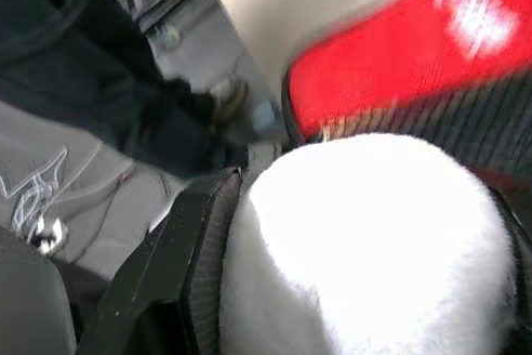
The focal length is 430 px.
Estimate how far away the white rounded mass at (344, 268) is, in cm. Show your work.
Actual size ≈ 5.0 cm
Endpoints: (223, 268), (516, 268)
Size in pixels = 516 - 223 = 293 px
Distance from the camera = focal length · actual size / size in pixels = 430 · 5.0 / 293 = 7.3 cm
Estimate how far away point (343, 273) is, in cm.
6.9
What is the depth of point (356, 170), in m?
0.082
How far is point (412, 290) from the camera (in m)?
0.065
